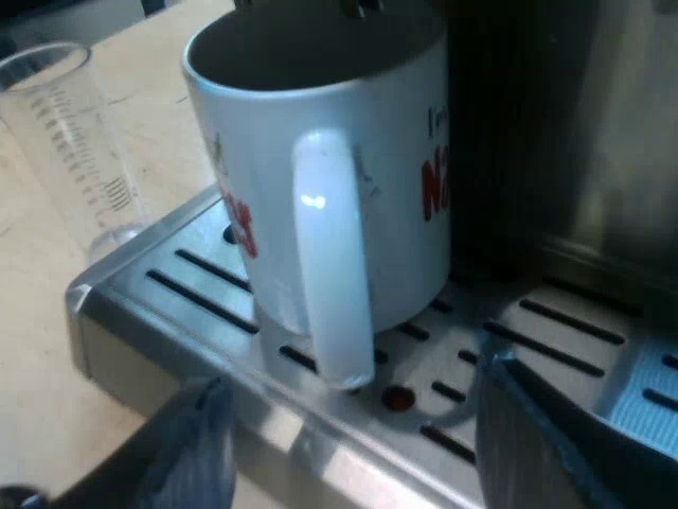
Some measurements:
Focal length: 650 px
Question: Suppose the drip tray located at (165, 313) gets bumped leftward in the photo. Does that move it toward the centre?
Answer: no

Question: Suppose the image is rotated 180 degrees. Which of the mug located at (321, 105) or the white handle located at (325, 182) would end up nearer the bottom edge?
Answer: the mug

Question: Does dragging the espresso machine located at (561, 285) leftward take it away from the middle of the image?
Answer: no

